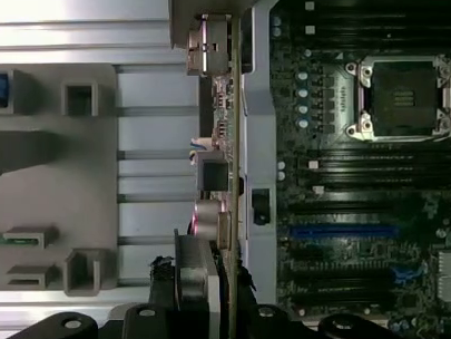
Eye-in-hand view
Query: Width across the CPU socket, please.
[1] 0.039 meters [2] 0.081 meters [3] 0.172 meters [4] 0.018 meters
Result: [2] 0.081 meters
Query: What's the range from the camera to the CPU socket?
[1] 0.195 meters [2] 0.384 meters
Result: [2] 0.384 meters
